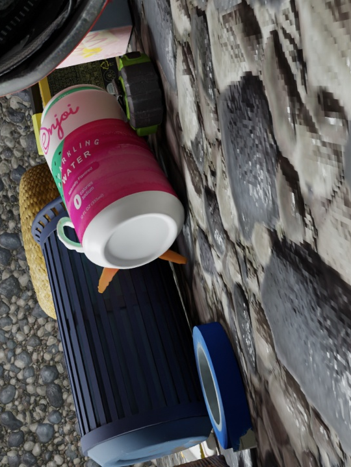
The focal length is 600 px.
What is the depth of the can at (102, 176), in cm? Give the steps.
Edge pixels: (51, 98), (145, 264)
Real size ≈ 16.8 cm
Size in pixels = √((145 - 51)² + (264 - 98)²) = 191 px
Distance from the camera = focal length · real size / size in pixels = 600 · 16.8 / 191 = 52.8 cm
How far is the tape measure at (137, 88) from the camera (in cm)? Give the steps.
Edge pixels: (134, 51), (151, 134)
Real size ≈ 7.0 cm
Size in pixels = √((151 - 134)² + (134 - 51)²) = 85 px
Distance from the camera = focal length · real size / size in pixels = 600 · 7.0 / 85 = 49.4 cm
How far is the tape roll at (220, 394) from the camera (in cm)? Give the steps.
Edge pixels: (208, 323), (237, 451)
Real size ≈ 9.8 cm
Size in pixels = √((237 - 208)² + (451 - 323)²) = 131 px
Distance from the camera = focal length · real size / size in pixels = 600 · 9.8 / 131 = 44.9 cm
